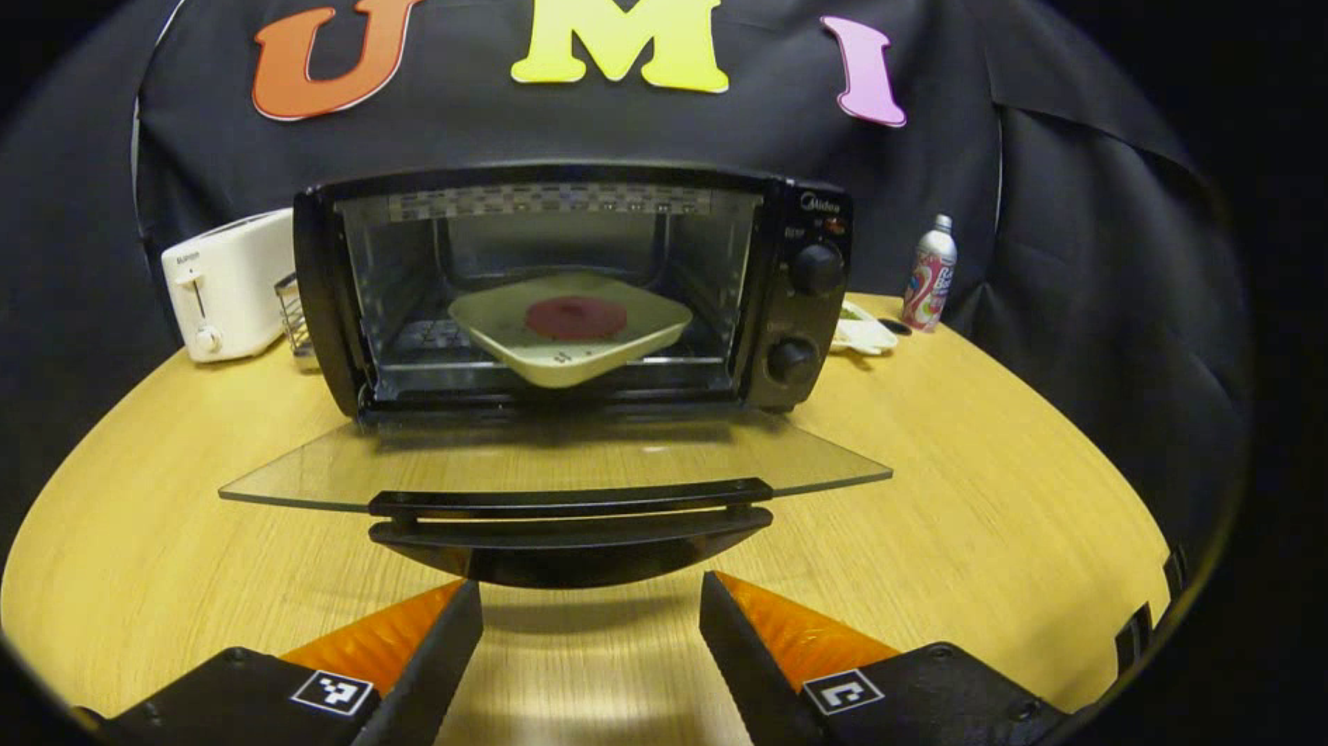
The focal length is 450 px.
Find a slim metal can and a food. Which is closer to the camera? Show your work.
Slim metal can: pixel (932, 274), depth ≈ 43.2 cm
Food: pixel (576, 316), depth ≈ 29.6 cm
Comparison: 29.6 < 43.2
Closer: food
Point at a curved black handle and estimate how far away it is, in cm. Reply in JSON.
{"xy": [613, 548], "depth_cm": 13.4}
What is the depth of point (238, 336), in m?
0.348
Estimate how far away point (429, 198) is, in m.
0.202
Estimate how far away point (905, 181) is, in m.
0.583
